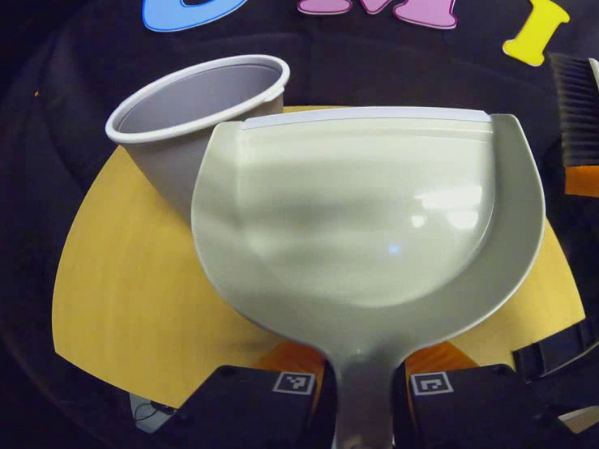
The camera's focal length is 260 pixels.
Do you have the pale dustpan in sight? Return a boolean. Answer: True
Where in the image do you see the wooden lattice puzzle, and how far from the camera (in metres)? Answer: Wooden lattice puzzle not found.
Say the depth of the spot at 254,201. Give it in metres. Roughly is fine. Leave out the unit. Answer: 0.15
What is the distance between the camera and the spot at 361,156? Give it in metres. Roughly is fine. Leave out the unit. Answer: 0.13
